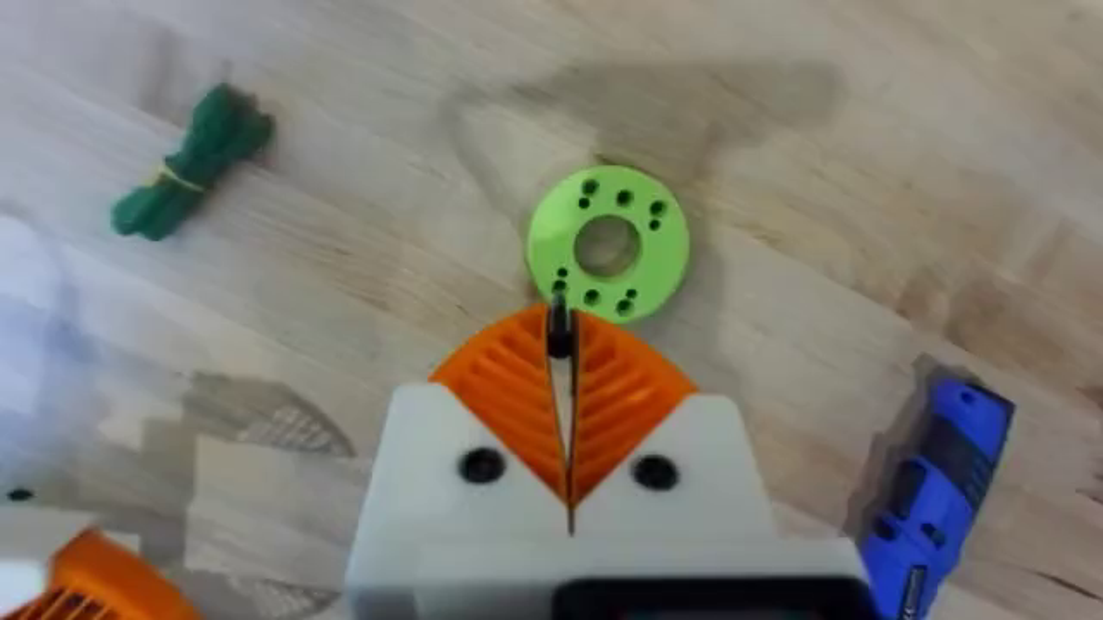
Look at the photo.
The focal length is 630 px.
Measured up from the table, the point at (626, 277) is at 0.7 inches.
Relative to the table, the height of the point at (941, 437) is 1.1 inches.
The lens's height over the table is 14.1 inches.
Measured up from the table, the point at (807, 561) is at 11.2 inches.
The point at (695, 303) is 0.0 inches above the table.
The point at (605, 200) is 0.8 inches above the table.
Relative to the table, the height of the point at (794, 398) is 0.0 inches.
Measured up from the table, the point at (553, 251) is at 0.8 inches.
